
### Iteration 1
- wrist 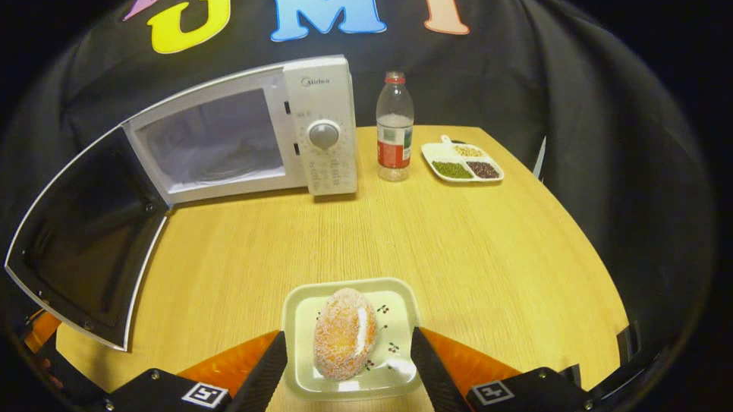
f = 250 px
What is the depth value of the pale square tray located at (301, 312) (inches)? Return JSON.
{"estimate_in": 9.5}
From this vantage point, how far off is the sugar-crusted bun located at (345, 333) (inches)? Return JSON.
{"estimate_in": 7.5}

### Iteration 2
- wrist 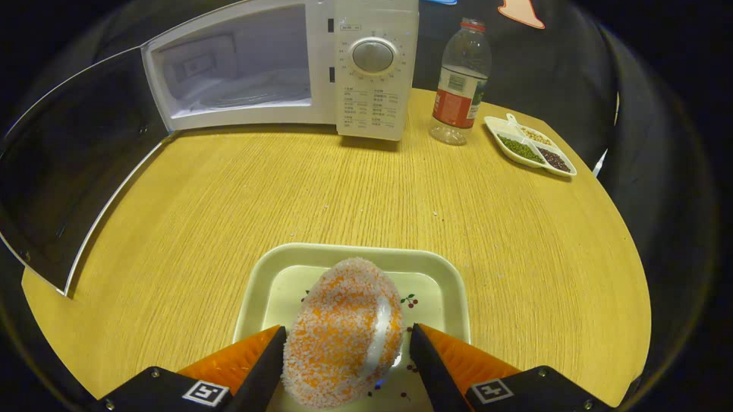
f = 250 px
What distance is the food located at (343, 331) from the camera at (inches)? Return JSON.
{"estimate_in": 4.1}
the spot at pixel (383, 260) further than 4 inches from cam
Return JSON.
{"estimate": true}
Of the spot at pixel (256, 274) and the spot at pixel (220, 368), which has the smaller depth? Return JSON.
{"estimate": "spot at pixel (220, 368)"}
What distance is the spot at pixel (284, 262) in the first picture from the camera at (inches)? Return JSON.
{"estimate_in": 11.9}
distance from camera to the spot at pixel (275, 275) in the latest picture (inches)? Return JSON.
{"estimate_in": 6.4}
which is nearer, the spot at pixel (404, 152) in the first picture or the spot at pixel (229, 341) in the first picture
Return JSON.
{"estimate": "spot at pixel (229, 341) in the first picture"}
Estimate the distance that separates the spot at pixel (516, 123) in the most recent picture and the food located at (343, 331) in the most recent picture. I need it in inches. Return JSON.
{"estimate_in": 19.7}
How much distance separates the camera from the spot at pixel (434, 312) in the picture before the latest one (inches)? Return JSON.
{"estimate_in": 9.6}
